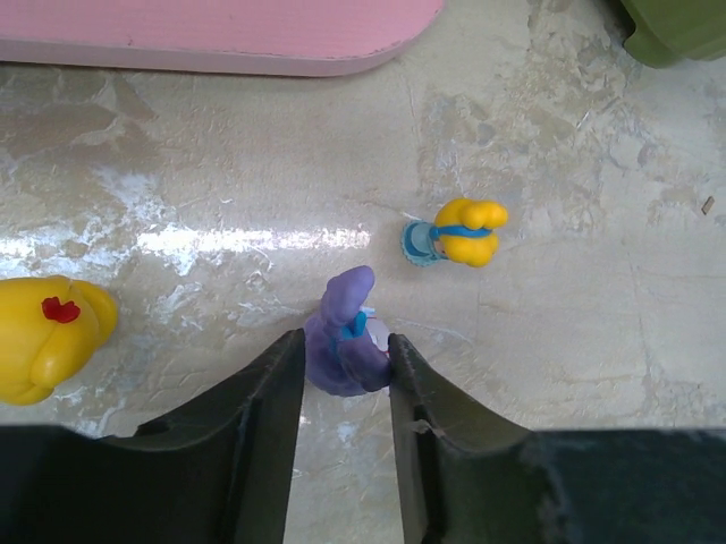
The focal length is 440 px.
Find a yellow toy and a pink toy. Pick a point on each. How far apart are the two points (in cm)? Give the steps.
Yellow toy: at (57, 320), depth ≈ 12.2 cm
Pink toy: at (241, 36), depth ≈ 17.3 cm
Gap across the image ≈ 11.3 cm
Depth gap = 17.3 − 12.2 = 5.1 cm
Distance = √(gap across the image² + depth gap²) = √(11.3² + 5.1²) = 12.4 cm
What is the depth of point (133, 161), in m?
0.180
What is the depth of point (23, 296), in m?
0.121
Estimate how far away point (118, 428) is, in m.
0.172
